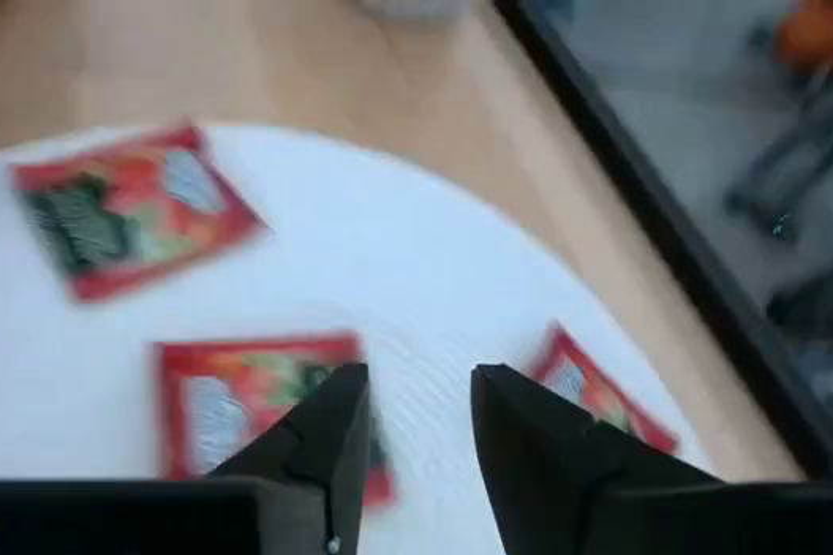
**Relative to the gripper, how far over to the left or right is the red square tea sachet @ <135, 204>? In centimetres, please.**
left by 10.5 centimetres

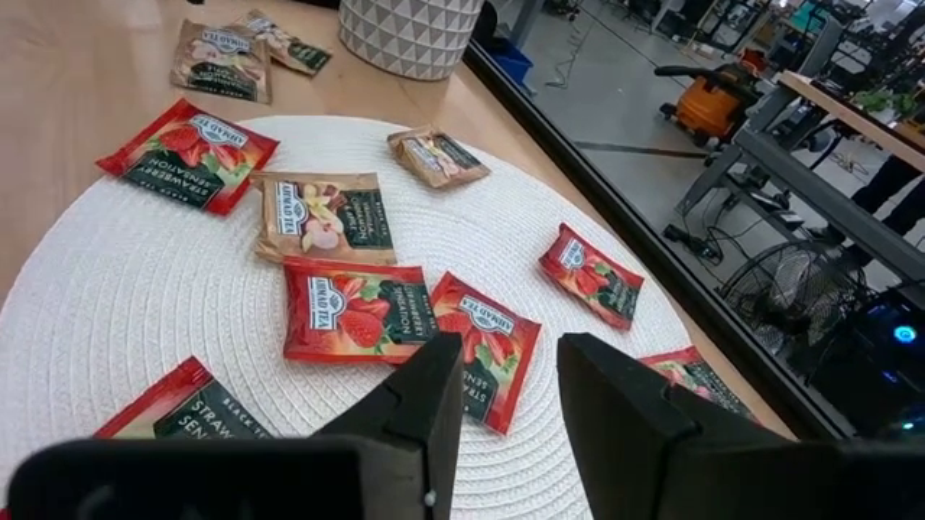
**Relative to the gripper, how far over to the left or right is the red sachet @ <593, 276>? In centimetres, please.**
right by 8.1 centimetres

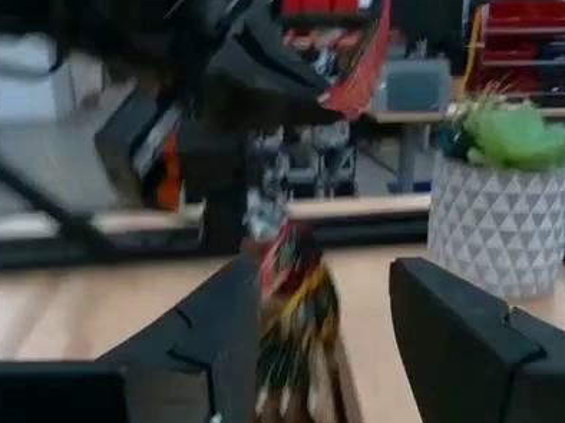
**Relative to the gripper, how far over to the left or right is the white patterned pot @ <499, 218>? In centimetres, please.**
right by 18.5 centimetres

